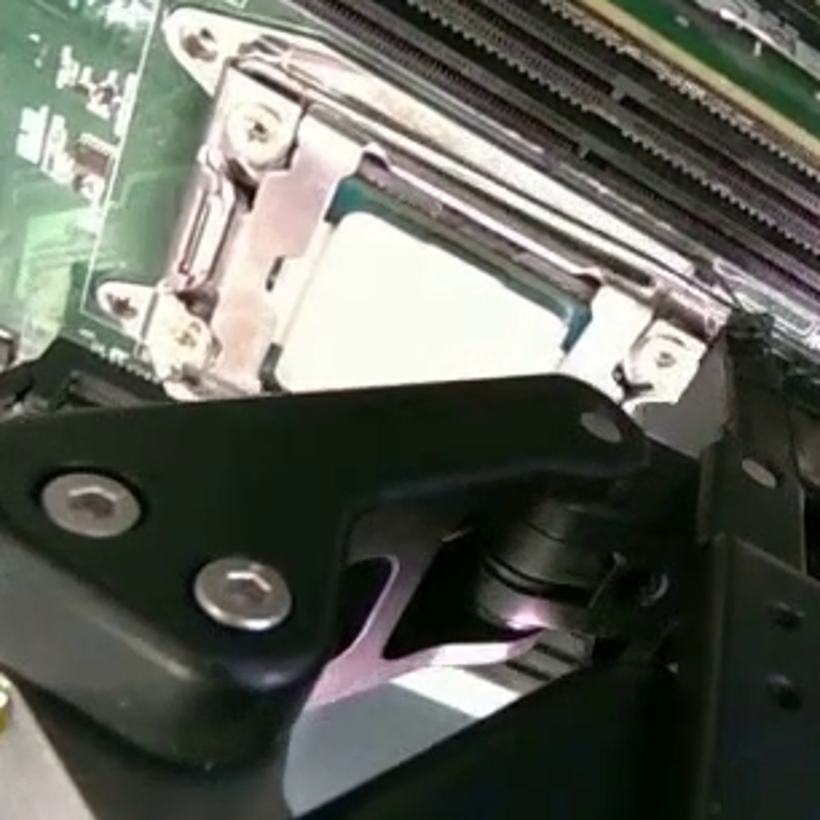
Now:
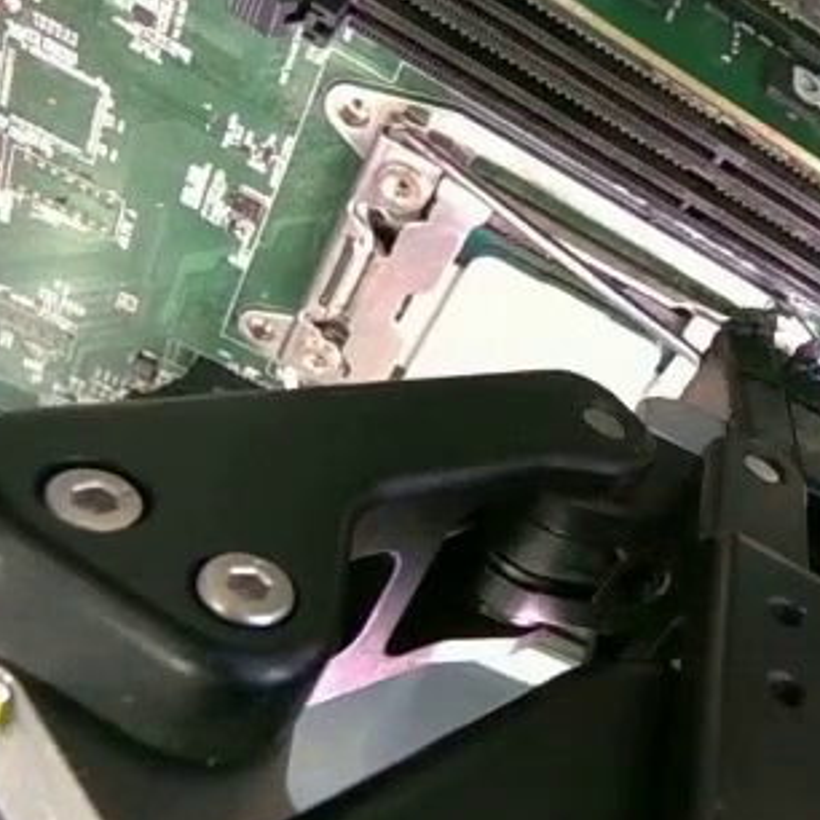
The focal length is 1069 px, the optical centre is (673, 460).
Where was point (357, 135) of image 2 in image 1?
[206, 70]
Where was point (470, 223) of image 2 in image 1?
[338, 173]
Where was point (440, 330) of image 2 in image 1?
[316, 300]
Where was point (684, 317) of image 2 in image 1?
[592, 286]
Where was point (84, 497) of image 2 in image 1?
on the gripper
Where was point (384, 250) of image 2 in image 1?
[246, 206]
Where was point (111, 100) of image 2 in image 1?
out of view
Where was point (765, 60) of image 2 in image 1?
out of view
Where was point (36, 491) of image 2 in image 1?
on the gripper
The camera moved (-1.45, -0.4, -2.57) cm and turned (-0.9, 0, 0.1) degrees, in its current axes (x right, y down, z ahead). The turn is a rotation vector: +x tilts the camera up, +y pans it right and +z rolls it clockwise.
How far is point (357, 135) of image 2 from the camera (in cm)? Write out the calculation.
In image 1: (206, 70)
Lens distortion: small
With the camera's turn undone = (206, 70) rotated by (0.9, 0, -0.1) degrees = (203, 52)
Parallax in x = 203 − 357 = -154 px
Pixels from centre = 203 − 673 = -470 px
Depth = (focal length × move right − pixels from centre × move ahead) / parallax = (1069 × (-1.45) − (-470) × (-2.57)) / (-154) = (-1550.05 − 1207.9) / (-154) = -2757.95 / (-154) = 17.9 cm
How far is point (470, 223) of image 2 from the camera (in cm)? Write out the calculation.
In image 1: (338, 173)
Lens distortion: small
With the camera's turn undone = (338, 173) rotated by (0.9, 0, -0.1) degrees = (336, 156)
Parallax in x = 336 − 470 = -134 px
Pixels from centre = 336 − 673 = -337 px
Depth = (focal length × move right − pixels from centre × move ahead) / parallax = (1069 × (-1.45) − (-337) × (-2.57)) / (-134) = (-1550.05 − 866.09) / (-134) = -2416.14 / (-134) = 18.0 cm
